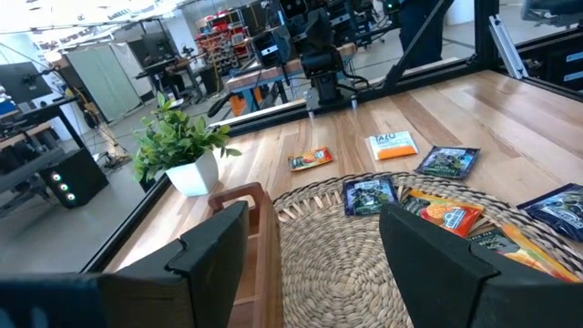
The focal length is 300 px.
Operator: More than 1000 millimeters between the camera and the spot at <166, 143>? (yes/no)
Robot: No
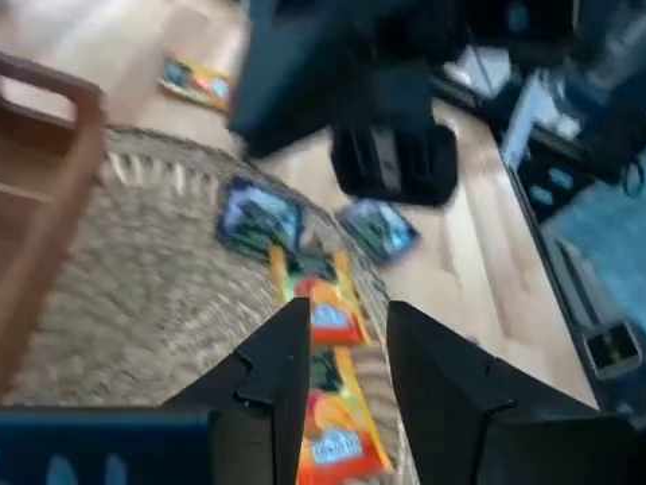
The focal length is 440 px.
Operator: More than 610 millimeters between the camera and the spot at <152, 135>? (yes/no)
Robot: No
